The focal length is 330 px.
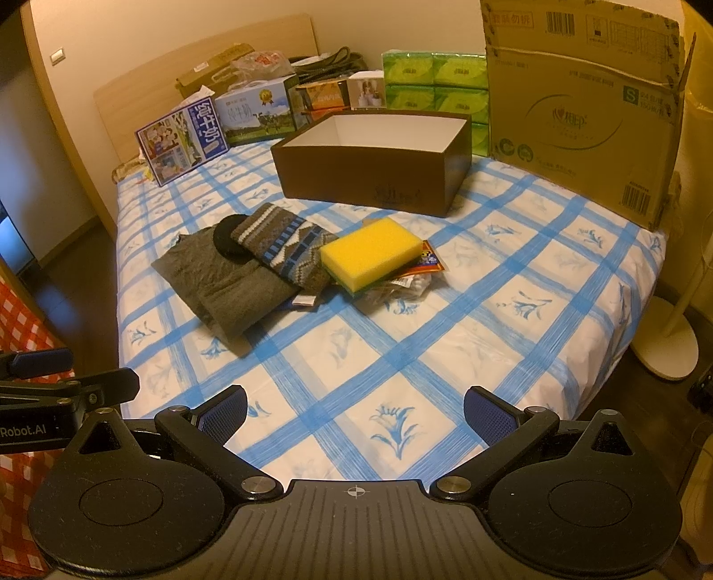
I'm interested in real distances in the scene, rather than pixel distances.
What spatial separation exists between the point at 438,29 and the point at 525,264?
48.70 inches

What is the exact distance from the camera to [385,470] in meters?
0.280

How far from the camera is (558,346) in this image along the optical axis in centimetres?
32.7

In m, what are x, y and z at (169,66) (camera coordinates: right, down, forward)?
(-0.975, -1.265, 1.200)

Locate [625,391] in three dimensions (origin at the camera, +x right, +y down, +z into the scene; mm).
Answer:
(893, 279, 809)

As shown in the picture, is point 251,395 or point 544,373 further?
point 251,395

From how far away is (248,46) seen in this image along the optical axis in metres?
1.272

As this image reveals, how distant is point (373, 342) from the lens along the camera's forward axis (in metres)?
0.384

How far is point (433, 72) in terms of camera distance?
23.98 inches

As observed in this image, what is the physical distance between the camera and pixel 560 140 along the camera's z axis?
491 mm

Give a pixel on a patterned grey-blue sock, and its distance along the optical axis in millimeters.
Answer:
(285, 250), 421 millimeters

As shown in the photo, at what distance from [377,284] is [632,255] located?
16.72 inches

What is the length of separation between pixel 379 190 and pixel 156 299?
0.434 metres

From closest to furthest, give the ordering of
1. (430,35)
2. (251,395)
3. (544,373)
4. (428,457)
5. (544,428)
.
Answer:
(544,428) < (428,457) < (544,373) < (251,395) < (430,35)

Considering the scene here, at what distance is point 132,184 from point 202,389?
117.6 cm

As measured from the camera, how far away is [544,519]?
4.2cm

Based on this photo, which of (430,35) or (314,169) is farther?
(430,35)

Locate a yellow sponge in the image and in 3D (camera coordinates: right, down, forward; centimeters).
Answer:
(372,254), at (2.1, -6.2, 39.3)

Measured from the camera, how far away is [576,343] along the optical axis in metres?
0.323

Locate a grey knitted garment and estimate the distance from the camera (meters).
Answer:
(223, 286), 0.381 meters

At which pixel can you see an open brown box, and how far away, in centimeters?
[370, 174], 53.3 centimeters
